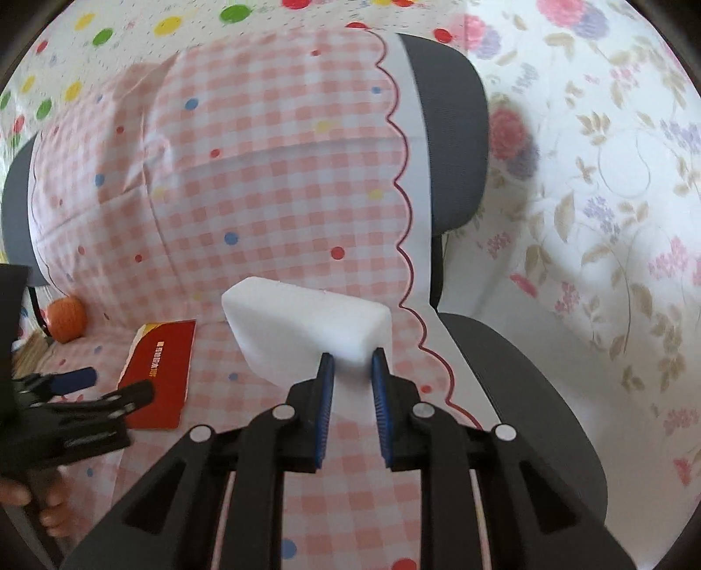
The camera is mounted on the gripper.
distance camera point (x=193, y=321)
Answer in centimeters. about 28 cm
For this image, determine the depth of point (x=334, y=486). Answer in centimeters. about 15 cm
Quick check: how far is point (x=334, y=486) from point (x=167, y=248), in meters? about 0.29 m
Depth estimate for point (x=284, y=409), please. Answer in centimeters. about 8 cm
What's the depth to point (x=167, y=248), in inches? about 10 in
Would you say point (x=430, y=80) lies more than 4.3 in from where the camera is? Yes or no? yes
